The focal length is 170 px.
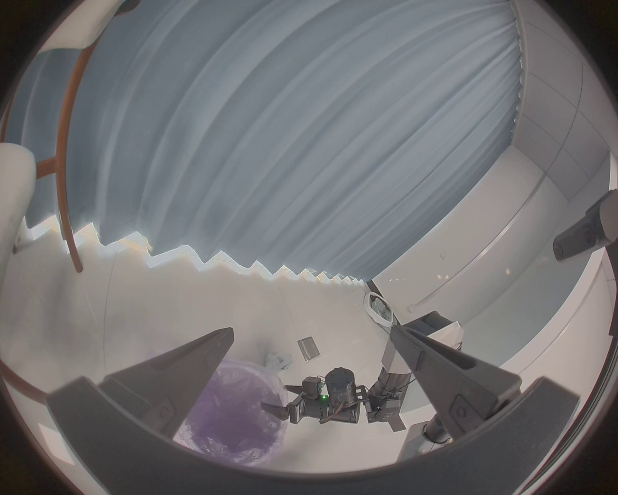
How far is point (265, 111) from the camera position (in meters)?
0.402

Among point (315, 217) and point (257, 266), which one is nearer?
point (315, 217)

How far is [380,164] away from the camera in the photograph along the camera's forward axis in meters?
0.651

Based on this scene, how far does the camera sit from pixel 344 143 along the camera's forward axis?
0.536 m

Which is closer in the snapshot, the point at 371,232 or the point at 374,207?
the point at 374,207

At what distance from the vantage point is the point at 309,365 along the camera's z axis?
71.2cm

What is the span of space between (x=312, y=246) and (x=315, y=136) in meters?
0.602

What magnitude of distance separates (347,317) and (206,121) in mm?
1395

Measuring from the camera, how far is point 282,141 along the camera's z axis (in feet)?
1.451

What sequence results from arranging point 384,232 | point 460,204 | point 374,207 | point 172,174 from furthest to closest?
point 460,204 > point 384,232 > point 374,207 > point 172,174

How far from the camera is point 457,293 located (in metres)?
1.502

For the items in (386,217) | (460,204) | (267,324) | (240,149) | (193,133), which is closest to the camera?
(193,133)

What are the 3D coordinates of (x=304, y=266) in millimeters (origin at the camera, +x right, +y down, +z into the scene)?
(-32, 118, 1097)

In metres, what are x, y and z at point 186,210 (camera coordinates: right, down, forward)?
(-0.423, -0.129, 0.495)

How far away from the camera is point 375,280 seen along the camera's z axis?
211.0cm

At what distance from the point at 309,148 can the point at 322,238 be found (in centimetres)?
52.6

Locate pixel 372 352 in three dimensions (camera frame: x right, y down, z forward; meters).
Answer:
(0.504, 0.828, 1.151)

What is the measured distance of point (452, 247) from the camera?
1.606 metres

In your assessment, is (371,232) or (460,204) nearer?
(371,232)

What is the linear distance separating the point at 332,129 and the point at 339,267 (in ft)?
3.315

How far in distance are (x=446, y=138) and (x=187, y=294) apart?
1478mm

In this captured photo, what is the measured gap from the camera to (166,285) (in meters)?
0.504

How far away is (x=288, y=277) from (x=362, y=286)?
47.76 inches
